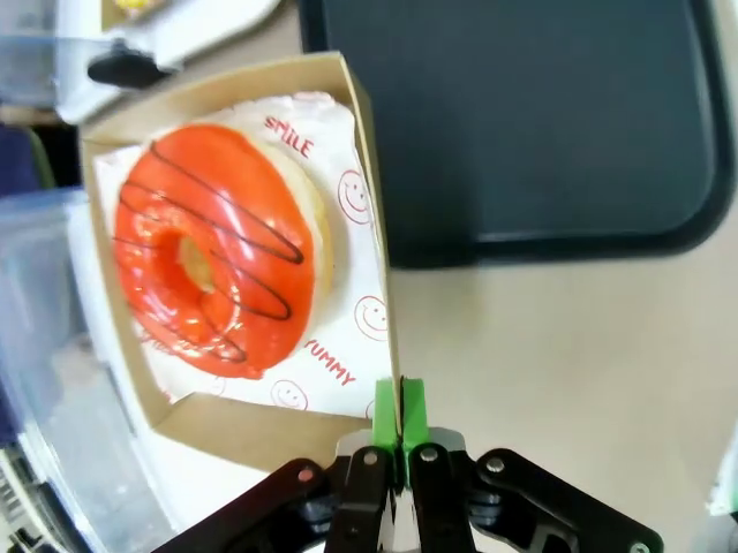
### distance camera the black tray located at (519, 116)
Along the camera's viewing axis, the black tray located at (519, 116) is 0.224 m out.

### Quick one: depth of the red-glazed donut located at (213, 264)?
Looking through the camera, the red-glazed donut located at (213, 264) is about 0.123 m away.

### How much farther from the camera is point (592, 307) than point (178, 256)?
Relative to point (178, 256), point (592, 307) is further back by 0.098 m.

### Could you estimate how far point (483, 74) is from the camera?
The distance from the camera to point (483, 74) is 0.224 m.

### Need the closer of point (160, 180) and point (642, 116) to the camera.
Of the two, point (160, 180) and point (642, 116), the one nearest the camera is point (160, 180).

### Depth to point (326, 197), please.
Point (326, 197) is at a depth of 0.130 m.

